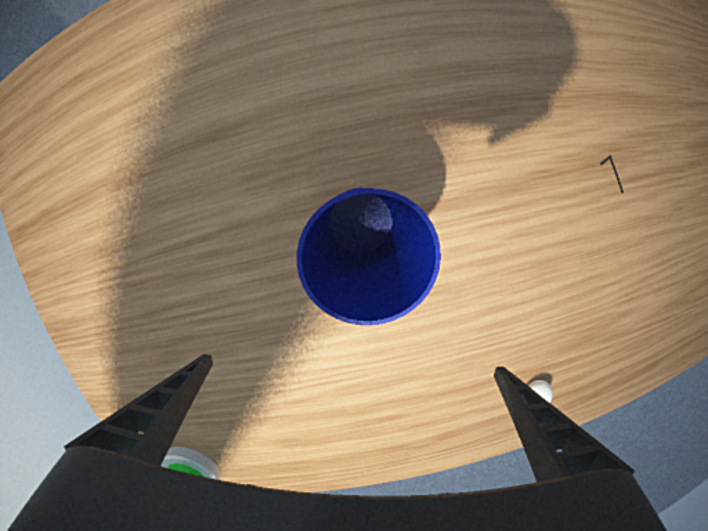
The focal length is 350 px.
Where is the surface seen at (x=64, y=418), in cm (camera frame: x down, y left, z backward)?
(23.9, 45.3, -37.8)

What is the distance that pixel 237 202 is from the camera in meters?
0.285

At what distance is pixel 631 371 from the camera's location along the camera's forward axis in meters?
0.377

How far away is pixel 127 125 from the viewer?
25.5 centimetres

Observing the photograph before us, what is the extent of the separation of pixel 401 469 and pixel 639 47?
0.587 m

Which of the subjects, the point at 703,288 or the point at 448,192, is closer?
the point at 448,192

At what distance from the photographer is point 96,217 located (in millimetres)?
282

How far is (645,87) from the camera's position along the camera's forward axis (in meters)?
0.250

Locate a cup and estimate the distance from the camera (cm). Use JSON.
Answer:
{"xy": [368, 256], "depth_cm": 29.2}

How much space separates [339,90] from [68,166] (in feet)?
0.920

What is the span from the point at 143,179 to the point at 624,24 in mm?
510

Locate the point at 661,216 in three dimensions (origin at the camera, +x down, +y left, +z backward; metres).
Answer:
(-0.058, -0.365, -0.300)

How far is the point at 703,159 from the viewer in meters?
0.274

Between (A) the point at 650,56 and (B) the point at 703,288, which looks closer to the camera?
(A) the point at 650,56

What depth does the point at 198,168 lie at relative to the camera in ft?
0.896

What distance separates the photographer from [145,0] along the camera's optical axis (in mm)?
214

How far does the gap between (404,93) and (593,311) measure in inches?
12.41

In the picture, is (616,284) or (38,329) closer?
(616,284)

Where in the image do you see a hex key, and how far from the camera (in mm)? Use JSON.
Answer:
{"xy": [614, 172], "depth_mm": 281}
